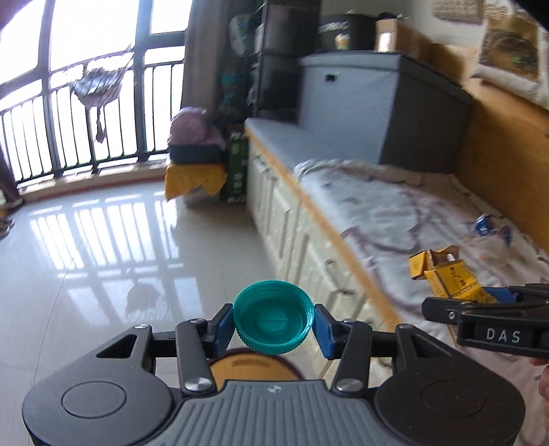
pixel [417, 164] depth estimate (cm): 67.0
pixel [203, 330] depth estimate (cm): 10.6
true distance pixel [57, 244] to pixel [238, 123] (cm): 137.6
Euclidean pixel [169, 223]–pixel [203, 330] (cm): 138.6
pixel [417, 164] to pixel [144, 321] straight line (cm): 108.1
